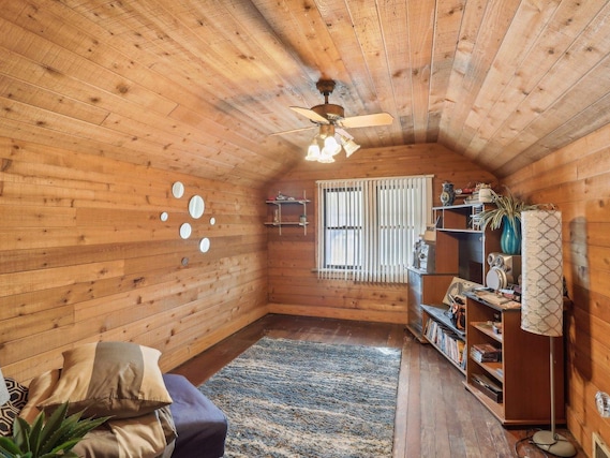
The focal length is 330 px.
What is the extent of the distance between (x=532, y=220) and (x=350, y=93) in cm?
158

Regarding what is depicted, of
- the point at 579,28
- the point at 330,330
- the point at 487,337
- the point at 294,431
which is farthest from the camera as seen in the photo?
the point at 330,330

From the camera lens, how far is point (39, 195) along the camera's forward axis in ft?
7.32

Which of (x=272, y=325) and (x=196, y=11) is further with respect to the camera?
(x=272, y=325)

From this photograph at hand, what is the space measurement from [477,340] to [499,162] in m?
1.89

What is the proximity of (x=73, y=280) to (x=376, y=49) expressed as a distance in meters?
2.57

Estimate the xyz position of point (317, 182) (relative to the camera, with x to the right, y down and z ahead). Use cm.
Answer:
(20, -69, 497)

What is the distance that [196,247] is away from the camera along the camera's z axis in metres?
3.78

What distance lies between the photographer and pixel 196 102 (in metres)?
2.51

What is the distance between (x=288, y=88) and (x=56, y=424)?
2261 millimetres

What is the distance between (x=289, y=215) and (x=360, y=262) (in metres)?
1.33

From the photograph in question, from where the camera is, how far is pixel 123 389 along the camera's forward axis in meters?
1.57

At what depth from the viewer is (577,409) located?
2.16 metres

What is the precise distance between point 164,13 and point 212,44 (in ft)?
1.04

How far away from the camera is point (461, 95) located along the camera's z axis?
8.08 ft

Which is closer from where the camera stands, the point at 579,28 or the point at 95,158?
the point at 579,28

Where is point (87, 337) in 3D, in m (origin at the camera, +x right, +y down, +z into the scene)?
(-1.63, 0.81, 2.55)

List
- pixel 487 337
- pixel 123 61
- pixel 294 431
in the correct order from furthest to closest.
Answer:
pixel 487 337 → pixel 294 431 → pixel 123 61

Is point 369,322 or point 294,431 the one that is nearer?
point 294,431

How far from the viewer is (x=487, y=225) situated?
304cm

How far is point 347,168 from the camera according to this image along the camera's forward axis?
485 cm

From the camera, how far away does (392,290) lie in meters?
4.70

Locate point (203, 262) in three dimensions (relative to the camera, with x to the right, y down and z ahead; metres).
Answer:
(-1.17, 0.39, 3.89)
